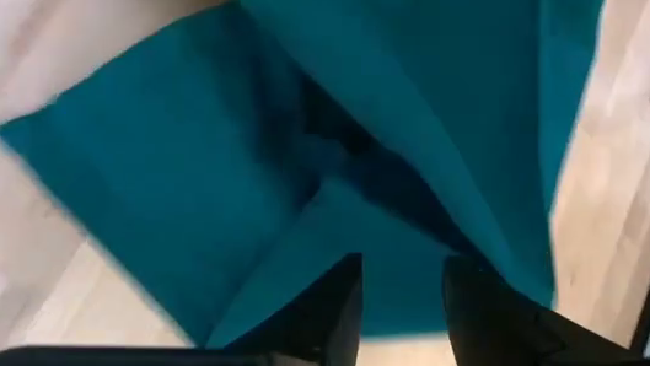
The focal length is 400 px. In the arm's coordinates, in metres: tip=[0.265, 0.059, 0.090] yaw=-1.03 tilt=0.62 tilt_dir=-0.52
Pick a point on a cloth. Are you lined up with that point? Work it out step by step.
Cloth: at (334, 119)
Where the gripper would land if lowered vertically: (274, 229)
Error right in the image ≈ 0.031 m
Error up in the image ≈ 0.056 m
Image right, in the arm's axes = (cos(yaw), sin(yaw)) = (cos(-1.03), sin(-1.03)) = (0.515, -0.857)
Image up, in the arm's axes = (-sin(yaw), cos(yaw)) = (0.857, 0.515)
Move = error right × image right + error up × image up = 0.031 × (0.515, -0.857) + 0.056 × (0.857, 0.515) = (0.064, 0.002) m
Goal = tip + move = (0.265, 0.059) + (0.064, 0.002) = (0.329, 0.061) m
Distance to move = √(0.064² + 0.002²) = 0.064 m
Lined up (within 0.02 m)? 0.064 ≥ 0.02, so no
